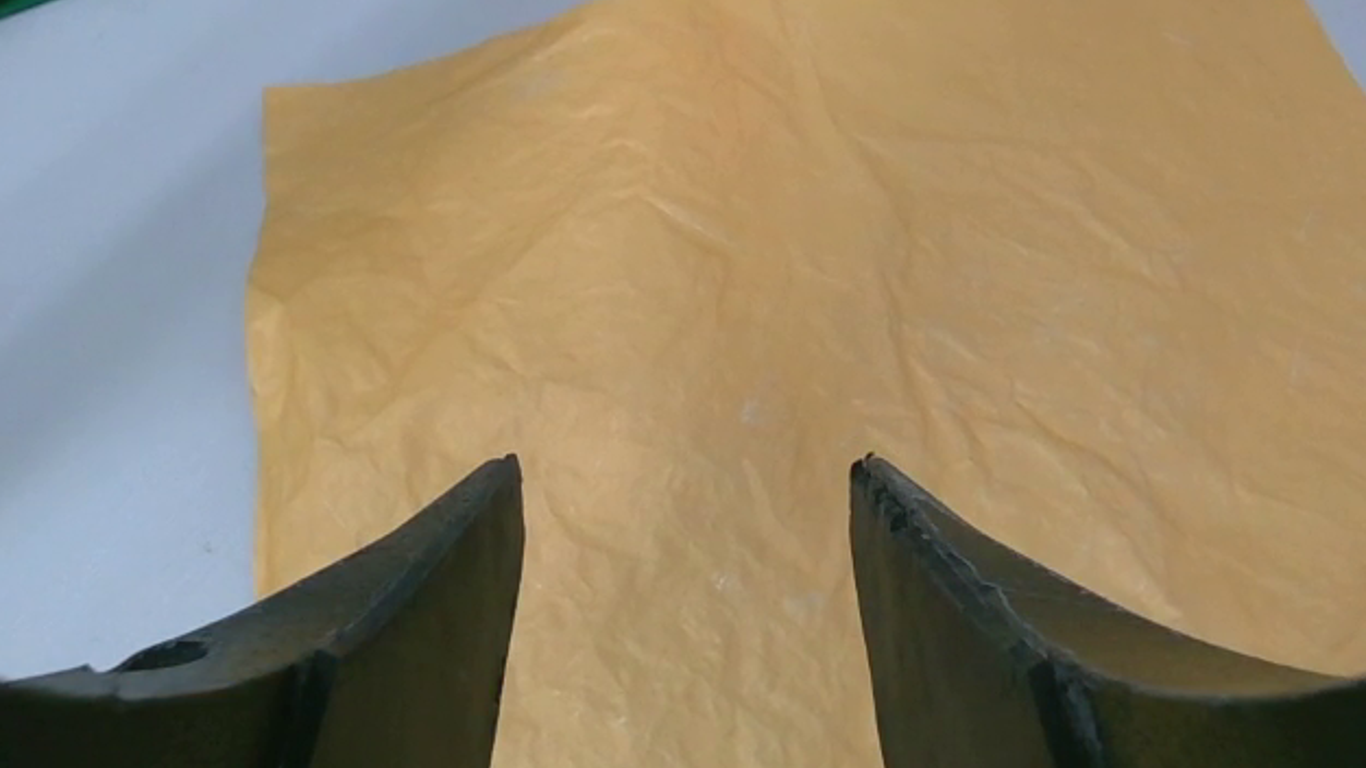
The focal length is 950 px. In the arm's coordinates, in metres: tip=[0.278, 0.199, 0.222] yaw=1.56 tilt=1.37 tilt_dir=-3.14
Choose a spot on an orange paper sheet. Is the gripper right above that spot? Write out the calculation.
Orange paper sheet: at (996, 225)
Spot straight below the gripper: (710, 691)
Error right in the picture: about 0.128 m
Error up in the picture: about 0.196 m
Picture right, in the arm's axes = (cos(yaw), sin(yaw)) = (cos(1.56), sin(1.56)) = (0.011, 1.000)
Picture up, in the arm's axes = (-sin(yaw), cos(yaw)) = (-1.000, 0.011)
Move = error right * picture right + error up * picture up = 0.128 * (0.011, 1.000) + 0.196 * (-1.000, 0.011) = (-0.195, 0.130) m
New position = tip + move = (0.278, 0.199) + (-0.195, 0.130) = (0.083, 0.329) m
Length of the move = sqrt((-0.195)^2 + 0.130^2) = 0.234 m
Lined up (within 0.02 m)? 0.234 >= 0.02, so no
